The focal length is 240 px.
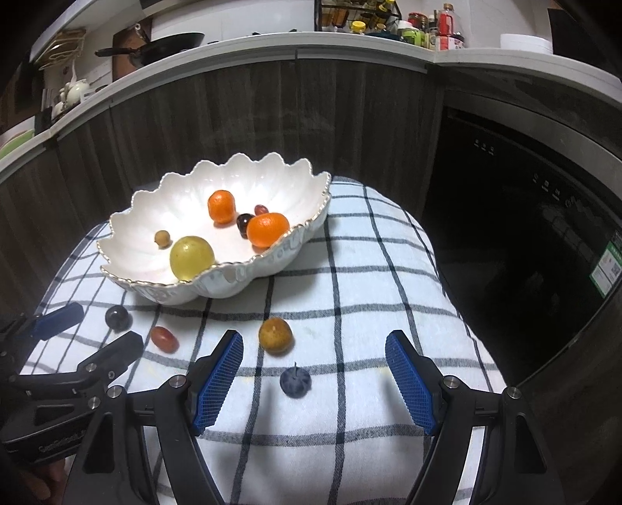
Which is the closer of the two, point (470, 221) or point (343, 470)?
point (343, 470)

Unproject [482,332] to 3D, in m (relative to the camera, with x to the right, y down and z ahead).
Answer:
(0.400, 0.154, 0.453)

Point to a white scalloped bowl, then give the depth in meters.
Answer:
(128, 217), 0.249 meters

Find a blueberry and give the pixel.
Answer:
[295, 382]

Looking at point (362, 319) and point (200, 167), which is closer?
point (362, 319)

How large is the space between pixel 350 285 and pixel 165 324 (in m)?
0.182

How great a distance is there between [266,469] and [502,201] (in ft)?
1.783

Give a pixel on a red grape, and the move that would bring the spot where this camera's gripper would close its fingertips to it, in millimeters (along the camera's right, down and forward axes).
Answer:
[164,339], offset (-128, 24, 38)

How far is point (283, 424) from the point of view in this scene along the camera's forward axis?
0.133 m

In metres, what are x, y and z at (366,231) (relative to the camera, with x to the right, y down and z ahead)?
(0.064, -0.045, 0.291)

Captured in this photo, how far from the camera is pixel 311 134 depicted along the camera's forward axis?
57.7 cm

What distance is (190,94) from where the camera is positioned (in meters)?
0.454

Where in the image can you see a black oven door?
(524,217)

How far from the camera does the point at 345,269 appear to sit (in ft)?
0.795

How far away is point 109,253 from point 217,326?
0.152m

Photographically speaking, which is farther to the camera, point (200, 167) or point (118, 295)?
point (200, 167)

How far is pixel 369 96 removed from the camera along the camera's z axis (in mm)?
503

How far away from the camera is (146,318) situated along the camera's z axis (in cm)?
19.6

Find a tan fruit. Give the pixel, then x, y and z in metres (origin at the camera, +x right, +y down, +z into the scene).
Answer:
(275,335), at (-0.028, 0.048, 0.165)

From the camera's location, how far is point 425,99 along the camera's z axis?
0.497 m

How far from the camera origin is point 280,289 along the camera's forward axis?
0.226m

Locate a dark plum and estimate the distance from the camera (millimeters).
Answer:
(117, 317), 175 millimeters

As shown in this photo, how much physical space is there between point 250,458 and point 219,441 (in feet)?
0.079
